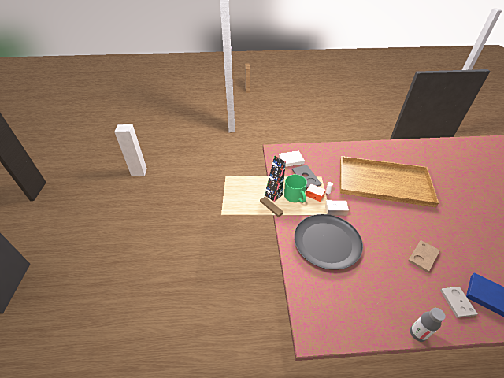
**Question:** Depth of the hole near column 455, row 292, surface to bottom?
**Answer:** Roughly 4 mm.

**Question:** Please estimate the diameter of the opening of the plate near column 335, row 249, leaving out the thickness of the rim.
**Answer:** Roughly 224 mm.

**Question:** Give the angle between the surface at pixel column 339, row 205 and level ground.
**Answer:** Roughly 2 degrees.

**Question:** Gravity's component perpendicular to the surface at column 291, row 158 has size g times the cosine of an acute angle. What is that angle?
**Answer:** Roughly 2 degrees.

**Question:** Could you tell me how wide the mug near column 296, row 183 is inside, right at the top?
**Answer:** Roughly 79 mm.

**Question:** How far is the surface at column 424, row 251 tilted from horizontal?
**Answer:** Roughly 0 degrees.

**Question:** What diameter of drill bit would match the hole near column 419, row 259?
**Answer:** Roughly 31 mm.

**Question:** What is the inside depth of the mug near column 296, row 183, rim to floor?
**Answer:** Roughly 69 mm.

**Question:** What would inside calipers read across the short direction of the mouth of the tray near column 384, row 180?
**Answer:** Roughly 210 mm.

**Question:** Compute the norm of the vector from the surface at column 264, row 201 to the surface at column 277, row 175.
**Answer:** Roughly 114 mm.

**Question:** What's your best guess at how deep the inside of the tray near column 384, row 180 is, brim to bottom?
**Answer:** Roughly 21 mm.

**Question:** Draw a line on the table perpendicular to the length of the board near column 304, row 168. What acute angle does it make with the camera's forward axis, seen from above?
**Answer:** Roughly 71 degrees.

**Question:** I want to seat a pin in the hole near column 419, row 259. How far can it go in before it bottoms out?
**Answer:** Roughly 5 mm.

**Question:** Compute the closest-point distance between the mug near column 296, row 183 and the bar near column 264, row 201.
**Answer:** Roughly 60 mm.

